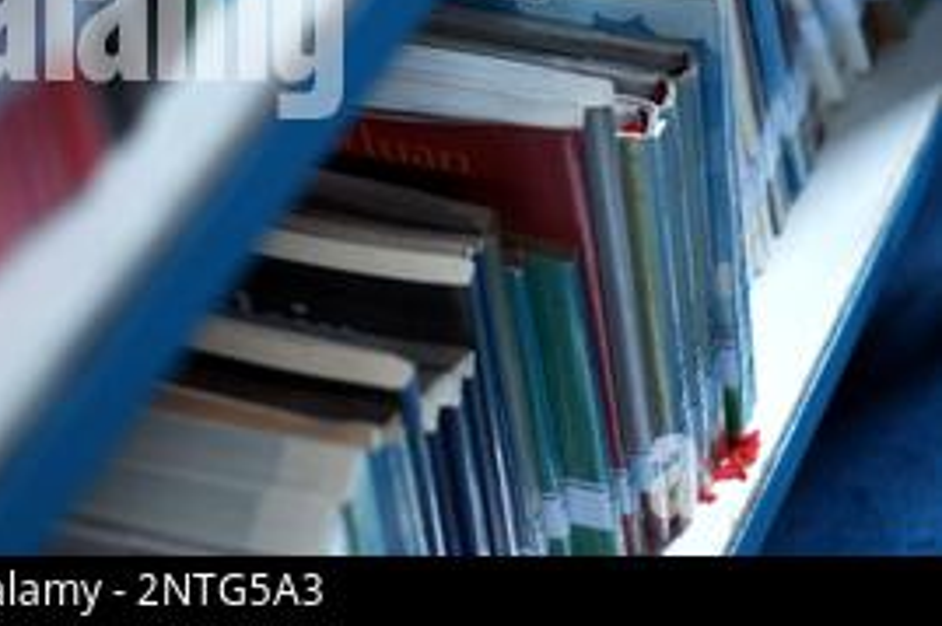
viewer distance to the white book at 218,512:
160 cm
